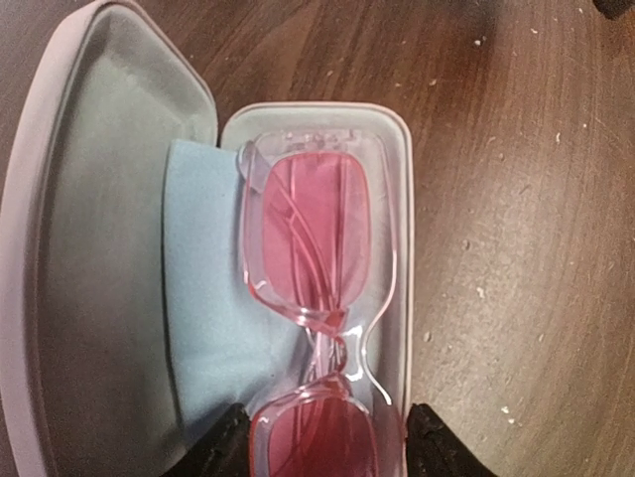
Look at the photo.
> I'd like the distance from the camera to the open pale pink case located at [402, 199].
12.1 centimetres
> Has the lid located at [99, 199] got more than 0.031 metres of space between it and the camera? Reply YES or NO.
YES
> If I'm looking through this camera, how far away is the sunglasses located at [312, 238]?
11.3 centimetres
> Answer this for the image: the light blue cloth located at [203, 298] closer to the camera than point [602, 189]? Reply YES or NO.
YES
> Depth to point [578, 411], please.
11.0 centimetres
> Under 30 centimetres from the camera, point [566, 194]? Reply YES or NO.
YES
